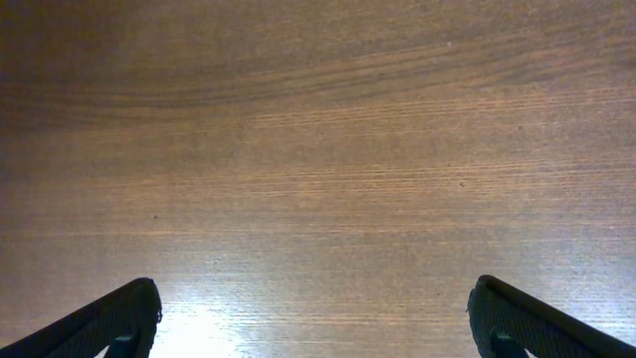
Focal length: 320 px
1. What's the camera's distance to the spot at pixel 390,99 (cm)? Just the number.
23.9
2. What's the camera's distance to the spot at pixel 158,154 (cm)? Just the number.
27.6
3. What's the camera's distance to the spot at pixel 545,278 (cm)? Just the number.
21.8
4. What's the camera's distance to the spot at pixel 187,232 (cm)? Just the number.
27.1
5. What's the camera's distance to the spot at pixel 345,298 (cm)? Just the number.
24.5
6. What's the camera's distance to the spot at pixel 431,312 (cm)? Just the number.
23.3
